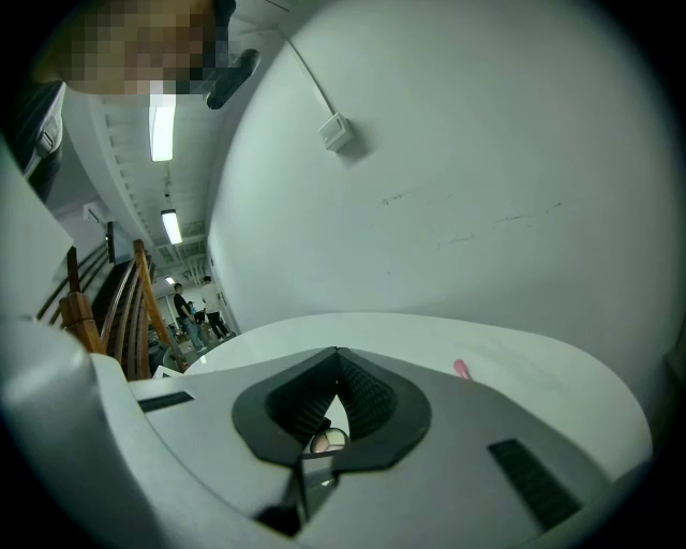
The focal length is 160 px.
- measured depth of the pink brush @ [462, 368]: 18.4 centimeters
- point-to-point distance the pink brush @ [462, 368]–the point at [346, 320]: 40.5 centimeters
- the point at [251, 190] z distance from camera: 89.1 centimeters
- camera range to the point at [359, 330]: 44.8 centimeters
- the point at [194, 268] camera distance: 346.7 centimeters
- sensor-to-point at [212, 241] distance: 223.0 centimeters
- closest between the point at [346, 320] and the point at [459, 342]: the point at [459, 342]
